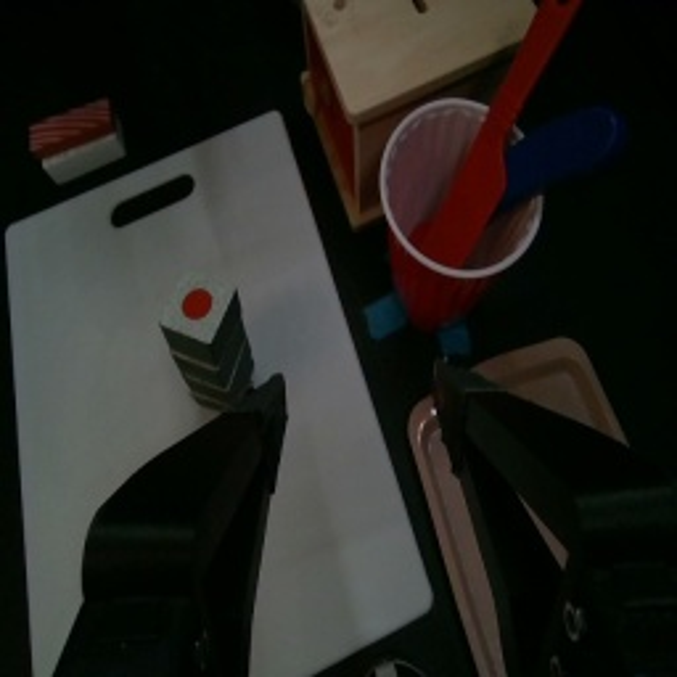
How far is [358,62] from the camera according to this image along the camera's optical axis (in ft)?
0.994

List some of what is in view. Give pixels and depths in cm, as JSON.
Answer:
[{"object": "red cup", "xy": [432, 294], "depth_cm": 28.3}, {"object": "red utensil", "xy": [527, 83], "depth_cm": 25.0}]

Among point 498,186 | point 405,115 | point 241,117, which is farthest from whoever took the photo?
point 241,117

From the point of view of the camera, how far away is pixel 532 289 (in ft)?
1.200

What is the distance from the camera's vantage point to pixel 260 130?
0.437 m

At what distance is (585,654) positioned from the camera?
2.80 inches

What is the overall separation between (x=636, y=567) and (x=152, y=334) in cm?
37.5

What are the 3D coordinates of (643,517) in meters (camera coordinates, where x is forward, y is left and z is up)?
(0.071, -0.052, -0.024)

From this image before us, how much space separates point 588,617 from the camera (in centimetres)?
7.0

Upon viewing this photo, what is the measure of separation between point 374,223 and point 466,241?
118 millimetres

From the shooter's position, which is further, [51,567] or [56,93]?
[56,93]

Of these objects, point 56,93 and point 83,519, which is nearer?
point 83,519

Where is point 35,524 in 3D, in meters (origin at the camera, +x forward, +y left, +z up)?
(0.327, 0.243, -0.113)

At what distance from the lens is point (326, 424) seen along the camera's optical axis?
1.105 ft

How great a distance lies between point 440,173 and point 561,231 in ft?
0.462

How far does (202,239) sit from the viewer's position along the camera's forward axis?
40.1 centimetres

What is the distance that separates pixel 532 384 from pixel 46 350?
42.8 cm

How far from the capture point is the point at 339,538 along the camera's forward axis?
310mm
